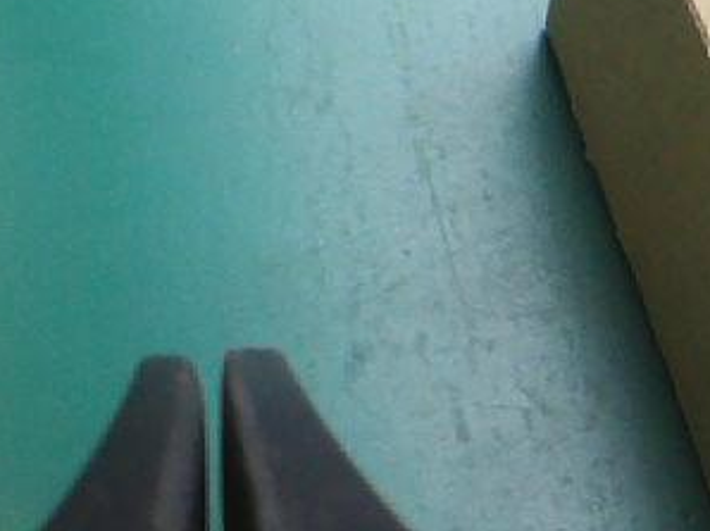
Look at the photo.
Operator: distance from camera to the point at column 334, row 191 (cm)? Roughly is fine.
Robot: 36 centimeters
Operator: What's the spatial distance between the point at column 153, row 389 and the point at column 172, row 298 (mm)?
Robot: 242 millimeters
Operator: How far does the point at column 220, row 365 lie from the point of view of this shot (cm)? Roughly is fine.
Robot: 34 centimeters
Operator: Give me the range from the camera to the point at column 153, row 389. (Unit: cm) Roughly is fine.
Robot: 11 centimeters
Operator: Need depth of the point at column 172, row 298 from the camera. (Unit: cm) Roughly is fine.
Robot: 35 centimeters
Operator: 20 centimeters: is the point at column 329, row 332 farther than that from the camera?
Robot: yes
